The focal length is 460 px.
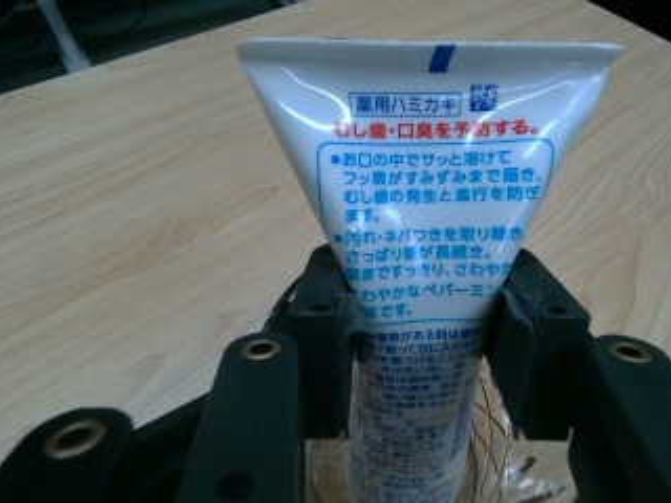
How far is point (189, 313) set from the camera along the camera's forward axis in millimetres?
219

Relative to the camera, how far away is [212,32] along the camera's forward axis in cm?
36.1

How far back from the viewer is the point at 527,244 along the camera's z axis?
0.241 m

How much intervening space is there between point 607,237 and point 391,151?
0.714 feet

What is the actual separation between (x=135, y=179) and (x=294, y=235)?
0.101m

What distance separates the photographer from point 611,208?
0.837 feet

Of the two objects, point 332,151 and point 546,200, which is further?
point 546,200

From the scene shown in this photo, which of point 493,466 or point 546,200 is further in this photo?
point 546,200

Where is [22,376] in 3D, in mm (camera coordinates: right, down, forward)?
(-133, 53, 203)

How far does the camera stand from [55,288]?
0.228m

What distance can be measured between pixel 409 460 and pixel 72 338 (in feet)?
0.589

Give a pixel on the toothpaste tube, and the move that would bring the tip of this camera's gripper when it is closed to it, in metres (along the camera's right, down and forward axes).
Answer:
[422,198], offset (-0.004, -0.016, -0.031)

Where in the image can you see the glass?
(500, 441)

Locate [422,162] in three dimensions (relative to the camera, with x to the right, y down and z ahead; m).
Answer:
(0.015, -0.016, 0.079)

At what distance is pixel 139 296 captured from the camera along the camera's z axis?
0.738 ft

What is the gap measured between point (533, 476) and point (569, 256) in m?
0.117

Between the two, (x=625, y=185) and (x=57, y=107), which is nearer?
(x=625, y=185)

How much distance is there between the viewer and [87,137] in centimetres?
29.0

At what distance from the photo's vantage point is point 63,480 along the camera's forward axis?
5.2 cm
